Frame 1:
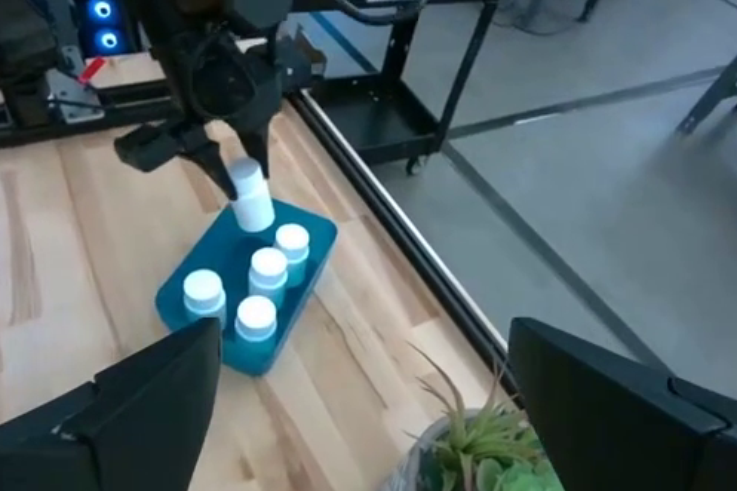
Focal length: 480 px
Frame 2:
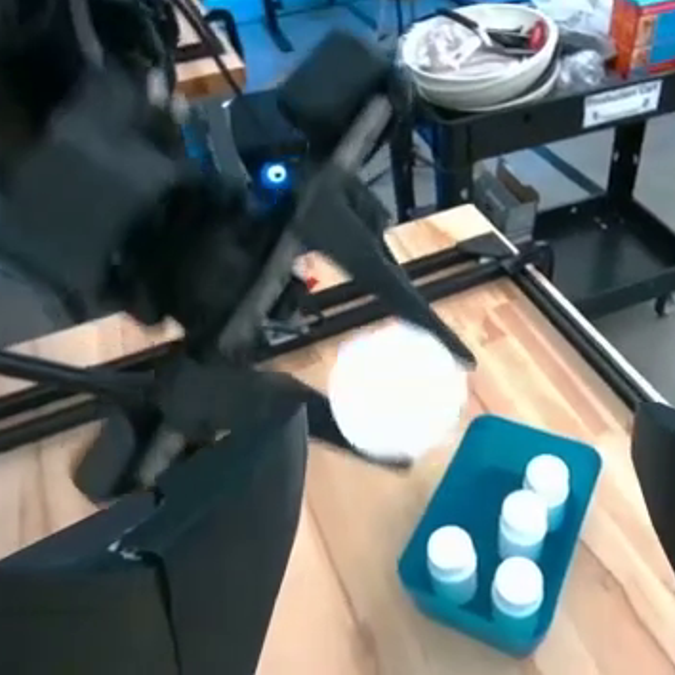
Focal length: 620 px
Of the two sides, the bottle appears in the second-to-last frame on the left.
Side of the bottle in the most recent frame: right.
